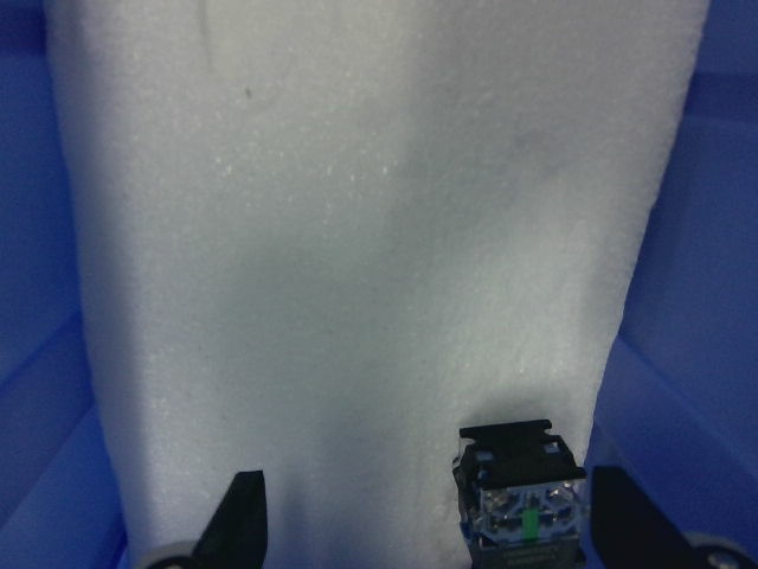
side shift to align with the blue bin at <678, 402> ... 0.086m right
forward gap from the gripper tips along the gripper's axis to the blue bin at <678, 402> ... 0.026m
